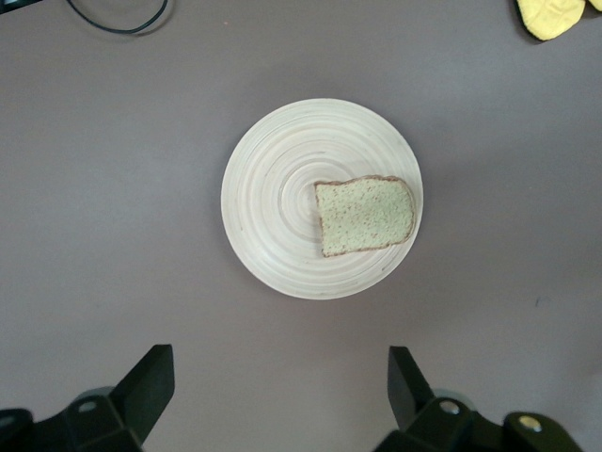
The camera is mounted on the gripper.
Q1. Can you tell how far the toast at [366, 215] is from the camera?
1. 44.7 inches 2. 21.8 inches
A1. 2. 21.8 inches

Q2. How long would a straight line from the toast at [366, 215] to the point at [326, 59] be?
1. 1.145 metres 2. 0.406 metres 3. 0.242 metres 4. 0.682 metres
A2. 3. 0.242 metres

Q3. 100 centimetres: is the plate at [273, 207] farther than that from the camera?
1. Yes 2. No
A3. 2. No

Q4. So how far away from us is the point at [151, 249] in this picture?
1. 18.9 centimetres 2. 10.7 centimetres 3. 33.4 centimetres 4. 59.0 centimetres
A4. 4. 59.0 centimetres

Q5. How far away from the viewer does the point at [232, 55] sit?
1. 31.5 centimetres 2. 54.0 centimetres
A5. 2. 54.0 centimetres

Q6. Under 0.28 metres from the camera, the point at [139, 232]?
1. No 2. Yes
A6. 1. No

